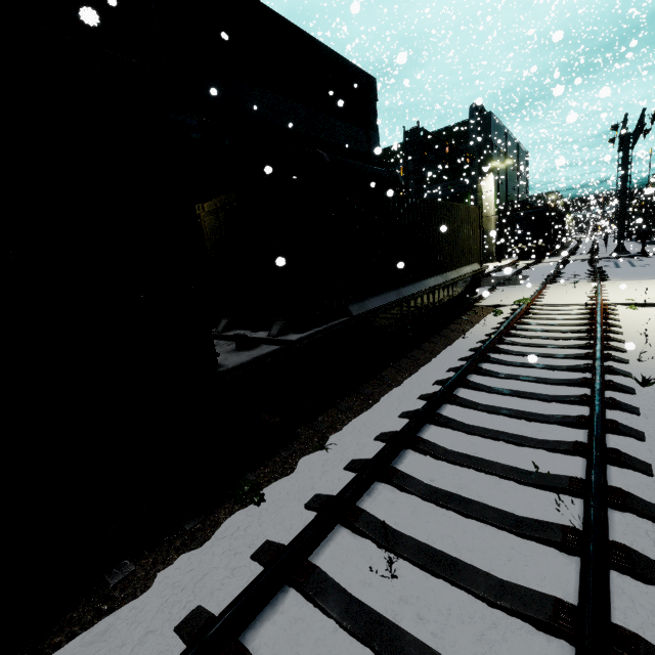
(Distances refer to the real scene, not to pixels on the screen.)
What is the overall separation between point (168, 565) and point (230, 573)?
2.58 ft

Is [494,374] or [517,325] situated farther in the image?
[517,325]

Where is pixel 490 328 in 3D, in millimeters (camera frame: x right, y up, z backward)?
(5121, -16, -10273)

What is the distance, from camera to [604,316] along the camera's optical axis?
31.0 feet

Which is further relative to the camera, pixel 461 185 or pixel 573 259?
pixel 461 185

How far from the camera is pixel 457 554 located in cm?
295

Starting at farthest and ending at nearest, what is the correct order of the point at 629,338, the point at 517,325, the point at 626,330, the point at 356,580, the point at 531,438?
the point at 517,325, the point at 626,330, the point at 629,338, the point at 531,438, the point at 356,580

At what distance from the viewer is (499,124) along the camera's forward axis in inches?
1443

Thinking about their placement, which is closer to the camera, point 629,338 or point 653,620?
point 653,620

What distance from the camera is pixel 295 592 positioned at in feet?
9.03

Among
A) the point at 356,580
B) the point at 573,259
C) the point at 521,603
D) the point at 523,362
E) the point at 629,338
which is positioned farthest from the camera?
the point at 573,259

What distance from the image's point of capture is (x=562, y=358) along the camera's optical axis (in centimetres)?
707

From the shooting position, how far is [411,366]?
7.96 metres

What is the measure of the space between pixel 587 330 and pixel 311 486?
27.8ft

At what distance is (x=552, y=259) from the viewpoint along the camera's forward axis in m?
30.8

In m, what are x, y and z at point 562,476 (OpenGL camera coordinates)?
(2.56, -1.62, -3.57)

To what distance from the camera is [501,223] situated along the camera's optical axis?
4022 centimetres

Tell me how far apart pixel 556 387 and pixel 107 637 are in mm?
6850

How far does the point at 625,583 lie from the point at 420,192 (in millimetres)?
18196

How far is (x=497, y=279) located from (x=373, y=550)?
896 inches

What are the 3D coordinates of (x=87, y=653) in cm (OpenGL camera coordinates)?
(-191, -260, -261)

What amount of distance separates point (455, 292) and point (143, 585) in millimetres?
11767

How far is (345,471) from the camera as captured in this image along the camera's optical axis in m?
4.26
